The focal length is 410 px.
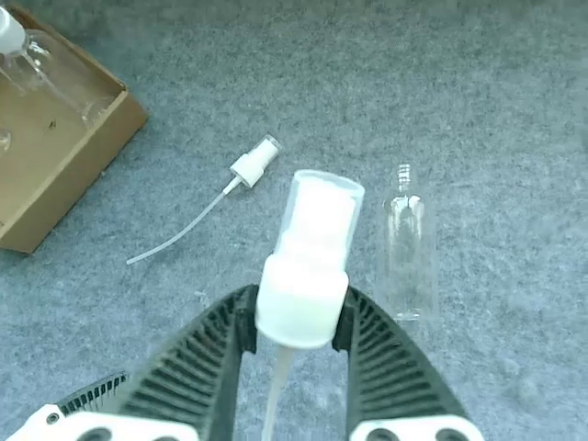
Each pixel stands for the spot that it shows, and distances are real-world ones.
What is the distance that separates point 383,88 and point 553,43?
141 mm

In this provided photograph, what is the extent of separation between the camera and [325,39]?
0.355 m

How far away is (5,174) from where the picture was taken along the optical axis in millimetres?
355

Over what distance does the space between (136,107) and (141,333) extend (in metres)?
0.177

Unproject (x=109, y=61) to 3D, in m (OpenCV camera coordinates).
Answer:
(-0.174, -0.143, 0.371)

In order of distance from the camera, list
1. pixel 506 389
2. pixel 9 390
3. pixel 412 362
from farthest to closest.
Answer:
pixel 9 390 → pixel 506 389 → pixel 412 362

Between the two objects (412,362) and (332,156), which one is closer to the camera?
(412,362)

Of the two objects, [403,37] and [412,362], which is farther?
[403,37]

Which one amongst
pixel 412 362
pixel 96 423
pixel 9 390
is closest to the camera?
pixel 96 423

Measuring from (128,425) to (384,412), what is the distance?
0.154ft

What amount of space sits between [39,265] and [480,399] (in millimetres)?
350

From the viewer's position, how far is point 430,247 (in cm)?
31.0

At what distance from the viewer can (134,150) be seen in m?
0.350

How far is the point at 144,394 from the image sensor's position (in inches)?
3.20

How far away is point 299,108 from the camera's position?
344mm

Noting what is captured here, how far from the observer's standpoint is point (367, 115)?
337 millimetres

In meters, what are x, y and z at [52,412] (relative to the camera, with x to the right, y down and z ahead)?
(-0.123, 0.093, 0.202)

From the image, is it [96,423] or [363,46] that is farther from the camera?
[363,46]

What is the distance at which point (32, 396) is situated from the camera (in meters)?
0.313

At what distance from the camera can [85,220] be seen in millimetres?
341

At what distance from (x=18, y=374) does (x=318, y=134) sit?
29.9 cm

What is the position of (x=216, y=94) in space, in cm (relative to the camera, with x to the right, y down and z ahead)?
(-7.5, -10.9, 35.4)

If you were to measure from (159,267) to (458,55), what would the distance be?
29.6 centimetres
